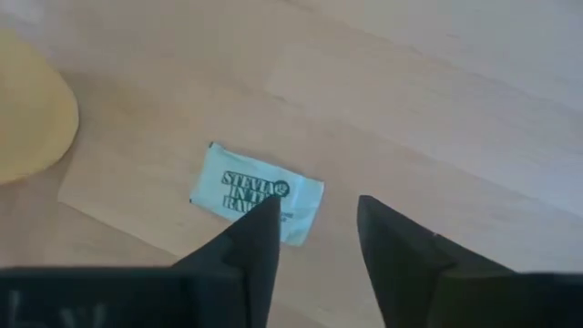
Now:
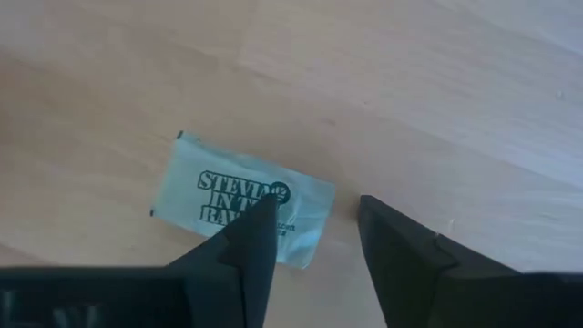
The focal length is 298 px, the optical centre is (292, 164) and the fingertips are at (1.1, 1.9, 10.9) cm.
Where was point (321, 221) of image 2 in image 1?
[313, 210]
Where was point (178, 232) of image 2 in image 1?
[209, 215]
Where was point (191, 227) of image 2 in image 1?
[217, 211]
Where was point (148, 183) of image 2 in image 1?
[188, 177]
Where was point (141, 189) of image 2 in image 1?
[184, 182]
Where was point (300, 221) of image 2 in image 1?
[297, 211]
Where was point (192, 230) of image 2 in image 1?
[218, 214]
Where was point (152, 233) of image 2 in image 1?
[192, 214]
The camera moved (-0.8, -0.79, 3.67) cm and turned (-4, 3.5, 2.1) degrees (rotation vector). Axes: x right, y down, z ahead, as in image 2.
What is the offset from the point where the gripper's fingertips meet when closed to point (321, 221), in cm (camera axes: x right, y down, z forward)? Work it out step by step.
Match in image 1: (313, 210)
Lens distortion: small
With the camera's turn undone = (313, 210) rotated by (4, -3.5, -2.1) degrees = (296, 188)
Parallax in y = 188 − 221 = -33 px
Pixels from centre = 188 − 164 = 24 px
Depth = (focal length × move down − pixels from centre × move ahead) / parallax = (298 × (-0.79) − 24 × 3.67) / (-33) = (-235.42 − 88.08) / (-33) = -323.5 / (-33) = 9.8 cm
Right of the camera = (x − centre x) × depth / focal length = (321 − 292) × 9.8 / 298 = 1.0 cm
Down from the camera = (y − centre y) × depth / focal length = (221 − 164) × 9.8 / 298 = 1.9 cm
From the fingertips = (right, down, depth) − fingertips = (1.0, 1.9, 9.8) − (1.1, 1.9, 10.9) = (-0.1, 0.0, -1.1) cm
Between the fingers? yes
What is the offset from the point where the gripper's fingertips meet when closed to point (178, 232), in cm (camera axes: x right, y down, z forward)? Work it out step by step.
Match in image 1: (209, 215)
Lens distortion: small
With the camera's turn undone = (209, 215) rotated by (4, -3.5, -2.1) degrees = (192, 198)
Parallax in y = 198 − 232 = -34 px
Pixels from centre = 198 − 164 = 34 px
Depth = (focal length × move down − pixels from centre × move ahead) / parallax = (298 × (-0.79) − 34 × 3.67) / (-34) = (-235.42 − 124.78) / (-34) = -360.2 / (-34) = 10.6 cm
Right of the camera = (x − centre x) × depth / focal length = (178 − 292) × 10.6 / 298 = -4.1 cm
Down from the camera = (y − centre y) × depth / focal length = (232 − 164) × 10.6 / 298 = 2.4 cm
From the fingertips = (right, down, depth) − fingertips = (-4.1, 2.4, 10.6) − (1.1, 1.9, 10.9) = (-5.2, 0.5, -0.3) cm
Between the fingers? no
